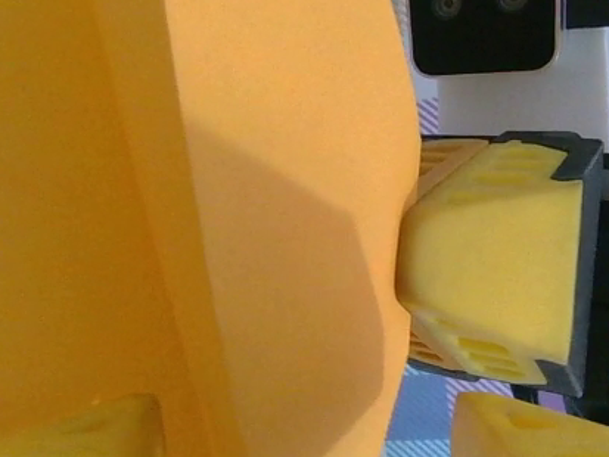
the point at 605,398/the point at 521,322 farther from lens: The point at 605,398
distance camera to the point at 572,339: 10.7 cm
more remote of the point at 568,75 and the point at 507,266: The point at 568,75
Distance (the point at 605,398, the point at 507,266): 7.3 cm
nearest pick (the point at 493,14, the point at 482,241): The point at 482,241
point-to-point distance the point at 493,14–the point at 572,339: 9.9 cm
